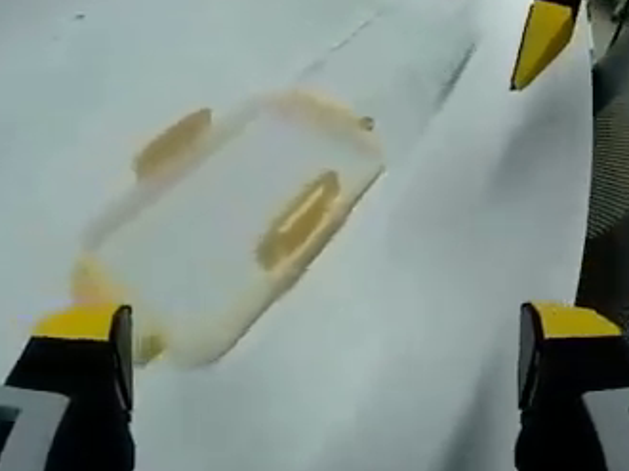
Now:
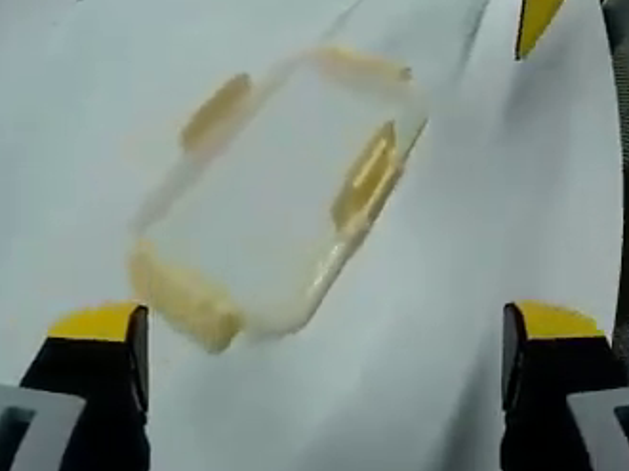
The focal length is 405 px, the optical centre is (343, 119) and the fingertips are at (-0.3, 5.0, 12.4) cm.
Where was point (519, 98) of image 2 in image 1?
[488, 155]
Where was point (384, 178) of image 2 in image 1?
[320, 225]
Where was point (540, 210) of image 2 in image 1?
[486, 271]
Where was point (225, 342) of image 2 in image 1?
[147, 361]
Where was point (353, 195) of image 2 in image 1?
[281, 240]
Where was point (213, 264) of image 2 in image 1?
[148, 288]
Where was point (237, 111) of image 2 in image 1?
[196, 146]
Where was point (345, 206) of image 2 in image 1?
[274, 249]
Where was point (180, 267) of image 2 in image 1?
[118, 286]
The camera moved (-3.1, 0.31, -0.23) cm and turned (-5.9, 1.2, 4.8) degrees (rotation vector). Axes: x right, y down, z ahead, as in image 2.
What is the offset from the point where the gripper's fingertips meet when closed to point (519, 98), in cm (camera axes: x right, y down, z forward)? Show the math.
Same point in image 1: (488, 155)
Lens distortion: too large to triangulate
Depth ≈ 25.6 cm
Right of the camera ≈ 11.9 cm
Down from the camera ≈ -1.4 cm
Offset = (right, down, depth) - fingertips = (11.9, -1.4, 25.6) - (-0.3, 5.0, 12.4) = (12.2, -6.4, 13.2) cm
Would closing now pinch that exact spot? no
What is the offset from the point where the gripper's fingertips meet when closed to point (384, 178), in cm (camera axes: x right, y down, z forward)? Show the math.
Same point in image 1: (320, 225)
Lens distortion: small
With the camera's turn undone = (320, 225) rotated by (5.9, -1.2, -4.8) degrees = (319, 183)
Shift in x = 319 - 384 = -65 px
Pixels from centre = 319 - 343 = -24 px
Depth = (focal length · move right - pixels from centre · move ahead) / shift = (405 · (-3.1) - (-24) · (-0.23)) / (-65) = (-1255.5 - 5.52) / (-65) = -1261.02 / (-65) = 19.4 cm
Right of the camera = (x - centre x) · depth / focal length = (384 - 343) · 19.4 / 405 = 2.0 cm
Down from the camera = (y - centre y) · depth / focal length = (178 - 119) · 19.4 / 405 = 2.8 cm
Offset = (right, down, depth) - fingertips = (2.0, 2.8, 19.4) - (-0.3, 5.0, 12.4) = (2.3, -2.2, 7.0) cm
Would closing now pinch that exact spot? no
